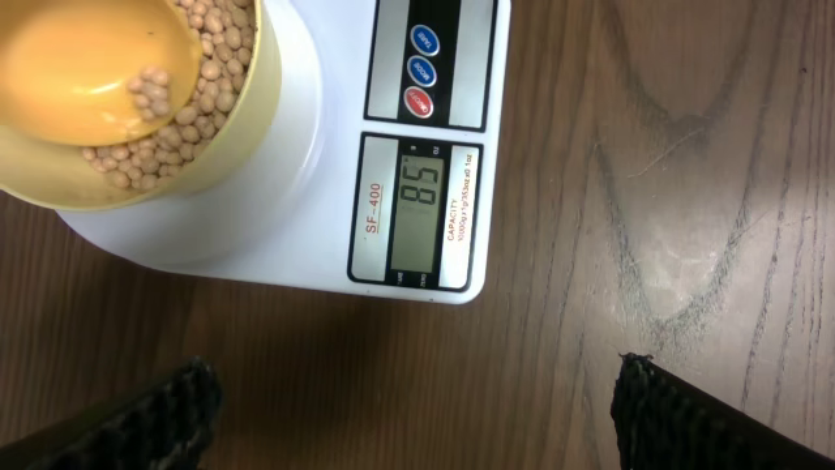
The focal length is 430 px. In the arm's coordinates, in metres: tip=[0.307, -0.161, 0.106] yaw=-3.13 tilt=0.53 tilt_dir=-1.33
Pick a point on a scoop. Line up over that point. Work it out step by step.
Scoop: at (80, 45)
Spot straight below the gripper: (447, 318)
Offset right in the image ≈ -0.143 m
Offset up in the image ≈ 0.112 m
Image right, in the arm's axes = (cos(yaw), sin(yaw)) = (cos(-3.13), sin(-3.13)) = (-1.000, -0.012)
Image up, in the arm's axes = (-sin(yaw), cos(yaw)) = (0.012, -1.000)
Move = offset right · image right + offset up · image up = -0.143 · (-1.000, -0.012) + 0.112 · (0.012, -1.000) = (0.144, -0.110) m
Target = tip + move = (0.307, -0.161) + (0.144, -0.110) = (0.451, -0.271) m
Length of the move = √(0.144² + (-0.110)²) = 0.181 m
Lined up before moving (within 0.02 m)? 0.181 ≥ 0.02, so no
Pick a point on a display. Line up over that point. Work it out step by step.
Display: at (422, 178)
Spot straight below the gripper: (447, 318)
Offset right in the image ≈ -0.012 m
Offset up in the image ≈ 0.066 m
Image right, in the arm's axes = (cos(yaw), sin(yaw)) = (cos(-3.13), sin(-3.13)) = (-1.000, -0.012)
Image up, in the arm's axes = (-sin(yaw), cos(yaw)) = (0.012, -1.000)
Move = offset right · image right + offset up · image up = -0.012 · (-1.000, -0.012) + 0.066 · (0.012, -1.000) = (0.013, -0.066) m
Target = tip + move = (0.307, -0.161) + (0.013, -0.066) = (0.320, -0.227) m
Length of the move = √(0.013² + (-0.066)²) = 0.067 m
Lined up before moving (within 0.02 m)? 0.067 ≥ 0.02, so no
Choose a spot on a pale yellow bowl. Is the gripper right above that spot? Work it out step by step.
Pale yellow bowl: at (47, 176)
Spot straight below the gripper: (447, 318)
Offset right in the image ≈ -0.150 m
Offset up in the image ≈ 0.059 m
Image right, in the arm's axes = (cos(yaw), sin(yaw)) = (cos(-3.13), sin(-3.13)) = (-1.000, -0.012)
Image up, in the arm's axes = (-sin(yaw), cos(yaw)) = (0.012, -1.000)
Move = offset right · image right + offset up · image up = -0.150 · (-1.000, -0.012) + 0.059 · (0.012, -1.000) = (0.151, -0.057) m
Target = tip + move = (0.307, -0.161) + (0.151, -0.057) = (0.458, -0.218) m
Length of the move = √(0.151² + (-0.057)²) = 0.161 m
Lined up (within 0.02 m)? 0.161 ≥ 0.02, so no
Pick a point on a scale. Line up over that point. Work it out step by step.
Scale: at (349, 214)
Spot straight below the gripper: (447, 318)
Offset right in the image ≈ -0.044 m
Offset up in the image ≈ 0.050 m
Image right, in the arm's axes = (cos(yaw), sin(yaw)) = (cos(-3.13), sin(-3.13)) = (-1.000, -0.012)
Image up, in the arm's axes = (-sin(yaw), cos(yaw)) = (0.012, -1.000)
Move = offset right · image right + offset up · image up = -0.044 · (-1.000, -0.012) + 0.050 · (0.012, -1.000) = (0.045, -0.049) m
Target = tip + move = (0.307, -0.161) + (0.045, -0.049) = (0.352, -0.210) m
Length of the move = √(0.045² + (-0.049)²) = 0.067 m
Lined up before moving (within 0.02 m)? 0.067 ≥ 0.02, so no
